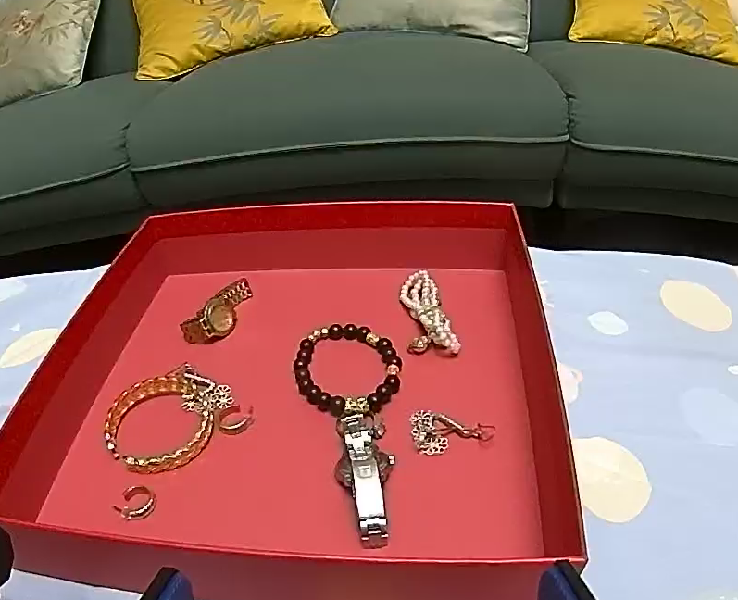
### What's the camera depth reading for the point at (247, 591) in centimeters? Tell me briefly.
It's roughly 18.3 cm from the lens.

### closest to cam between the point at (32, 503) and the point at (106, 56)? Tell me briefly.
Pretty sure it's the point at (32, 503).

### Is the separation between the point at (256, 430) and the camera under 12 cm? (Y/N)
N.

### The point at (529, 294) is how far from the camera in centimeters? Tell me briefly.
Looks like 28.0 cm.

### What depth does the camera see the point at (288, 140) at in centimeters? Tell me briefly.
I'd estimate 84.8 cm.

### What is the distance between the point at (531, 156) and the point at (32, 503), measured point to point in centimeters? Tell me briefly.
About 82.1 cm apart.

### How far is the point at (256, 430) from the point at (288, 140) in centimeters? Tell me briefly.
Close to 66.0 cm.

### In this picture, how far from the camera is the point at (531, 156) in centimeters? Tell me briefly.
The point at (531, 156) sits about 85.7 cm away.

